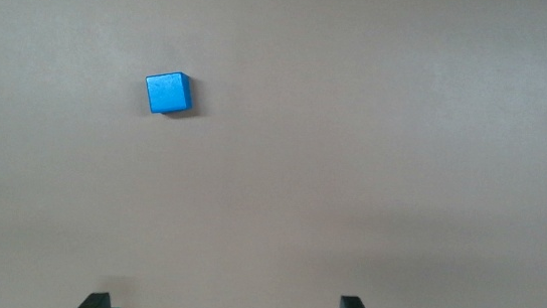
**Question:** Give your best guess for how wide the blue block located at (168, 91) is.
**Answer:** Approximately 5.5 centimetres.

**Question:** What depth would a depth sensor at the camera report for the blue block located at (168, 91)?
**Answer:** Approximately 52.3 centimetres.

